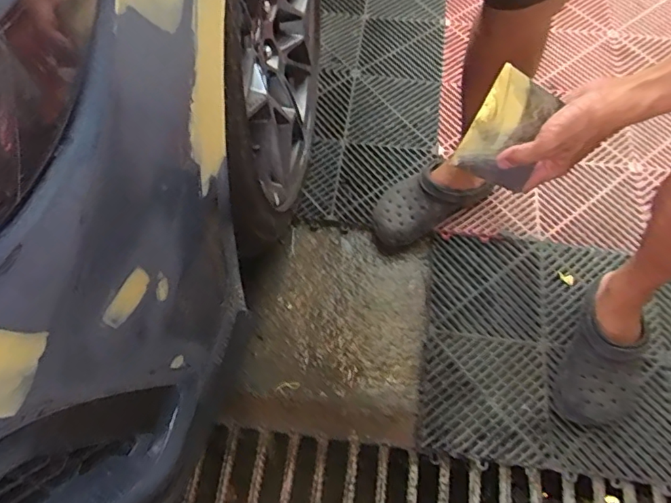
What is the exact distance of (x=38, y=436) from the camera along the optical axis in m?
0.393

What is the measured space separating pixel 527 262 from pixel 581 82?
51.8cm

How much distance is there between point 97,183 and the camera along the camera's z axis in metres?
0.331

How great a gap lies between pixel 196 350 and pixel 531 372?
1.995ft

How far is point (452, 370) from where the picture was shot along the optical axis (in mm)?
894

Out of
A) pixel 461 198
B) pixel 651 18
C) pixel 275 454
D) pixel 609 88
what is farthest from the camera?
pixel 651 18

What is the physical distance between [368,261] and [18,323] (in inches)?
28.60

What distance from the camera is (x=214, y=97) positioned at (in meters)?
0.442

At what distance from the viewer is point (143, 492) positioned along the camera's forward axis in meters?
0.604

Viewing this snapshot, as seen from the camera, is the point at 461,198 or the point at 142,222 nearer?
the point at 142,222

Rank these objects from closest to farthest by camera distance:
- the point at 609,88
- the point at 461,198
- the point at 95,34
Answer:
the point at 95,34 → the point at 609,88 → the point at 461,198

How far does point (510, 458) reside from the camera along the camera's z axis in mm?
837

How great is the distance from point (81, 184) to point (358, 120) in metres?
0.900

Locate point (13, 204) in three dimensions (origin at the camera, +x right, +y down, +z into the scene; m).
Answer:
(-0.188, -0.027, 0.304)

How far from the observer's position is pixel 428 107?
1.177 meters

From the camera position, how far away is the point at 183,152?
0.414 meters

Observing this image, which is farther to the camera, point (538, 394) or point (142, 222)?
point (538, 394)

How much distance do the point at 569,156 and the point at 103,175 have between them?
43.9 centimetres

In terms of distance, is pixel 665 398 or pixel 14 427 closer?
pixel 14 427

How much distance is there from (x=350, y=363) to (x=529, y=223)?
0.465 meters

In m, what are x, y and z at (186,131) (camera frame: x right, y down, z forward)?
(-0.118, -0.095, 0.410)

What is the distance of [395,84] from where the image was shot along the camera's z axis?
47.33 inches

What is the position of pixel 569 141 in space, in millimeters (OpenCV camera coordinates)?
(233, -109, 518)
